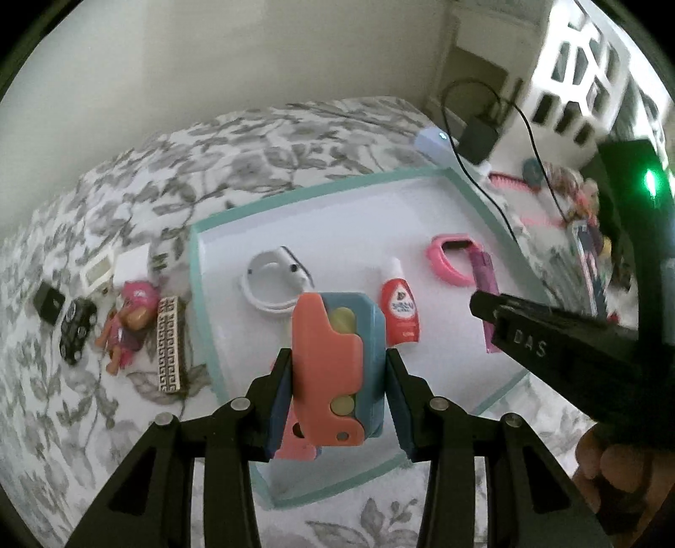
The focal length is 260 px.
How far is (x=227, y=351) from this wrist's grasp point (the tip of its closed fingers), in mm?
97

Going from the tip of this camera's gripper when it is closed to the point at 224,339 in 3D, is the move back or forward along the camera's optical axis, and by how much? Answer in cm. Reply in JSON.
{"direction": "forward", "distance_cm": 5.4}

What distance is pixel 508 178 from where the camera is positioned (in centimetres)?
34.1

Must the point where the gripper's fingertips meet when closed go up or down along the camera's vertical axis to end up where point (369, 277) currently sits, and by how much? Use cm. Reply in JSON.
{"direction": "up", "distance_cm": 4.5}

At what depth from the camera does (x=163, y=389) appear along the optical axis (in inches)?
6.00

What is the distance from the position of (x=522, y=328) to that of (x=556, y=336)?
0.063 ft

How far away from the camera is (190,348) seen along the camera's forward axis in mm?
181

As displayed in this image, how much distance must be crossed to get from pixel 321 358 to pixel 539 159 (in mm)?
321

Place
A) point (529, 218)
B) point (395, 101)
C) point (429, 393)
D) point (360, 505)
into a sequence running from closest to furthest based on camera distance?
point (429, 393), point (360, 505), point (529, 218), point (395, 101)

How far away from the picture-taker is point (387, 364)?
0.108 metres

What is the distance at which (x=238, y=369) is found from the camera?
0.176 meters

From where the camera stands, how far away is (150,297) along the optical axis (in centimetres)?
17.3

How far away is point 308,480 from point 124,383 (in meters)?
0.173

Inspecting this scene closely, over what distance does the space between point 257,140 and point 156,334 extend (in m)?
0.285

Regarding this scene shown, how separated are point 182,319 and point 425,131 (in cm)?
38.3

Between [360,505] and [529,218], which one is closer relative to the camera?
[360,505]

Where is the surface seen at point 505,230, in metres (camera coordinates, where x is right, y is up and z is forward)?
(0.178, 0.063, 0.226)

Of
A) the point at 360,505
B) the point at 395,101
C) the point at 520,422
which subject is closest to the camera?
the point at 520,422

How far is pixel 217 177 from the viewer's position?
0.265m

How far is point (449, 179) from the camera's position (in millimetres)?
272

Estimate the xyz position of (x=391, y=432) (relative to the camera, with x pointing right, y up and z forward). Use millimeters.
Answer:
(40, -102, 163)

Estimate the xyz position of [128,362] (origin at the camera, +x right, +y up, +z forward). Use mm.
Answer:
(-174, -61, 159)

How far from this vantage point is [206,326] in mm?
167

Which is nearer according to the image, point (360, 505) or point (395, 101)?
point (360, 505)

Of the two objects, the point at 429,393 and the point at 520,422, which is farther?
the point at 429,393

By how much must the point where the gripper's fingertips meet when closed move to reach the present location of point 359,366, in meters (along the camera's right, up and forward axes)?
(0.010, 0.003, -0.028)

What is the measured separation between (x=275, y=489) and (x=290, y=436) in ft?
0.169
